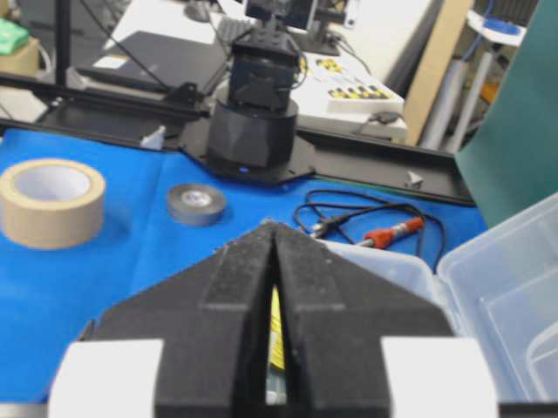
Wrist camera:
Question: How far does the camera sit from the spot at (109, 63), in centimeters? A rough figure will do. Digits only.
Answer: 110

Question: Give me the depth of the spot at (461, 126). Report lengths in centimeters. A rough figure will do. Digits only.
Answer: 269

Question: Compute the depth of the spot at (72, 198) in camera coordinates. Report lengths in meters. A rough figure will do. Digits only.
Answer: 0.62

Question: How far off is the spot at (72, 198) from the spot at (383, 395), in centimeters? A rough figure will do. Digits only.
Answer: 60

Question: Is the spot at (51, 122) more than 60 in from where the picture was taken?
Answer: No.

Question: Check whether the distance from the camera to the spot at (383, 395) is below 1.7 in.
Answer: No.

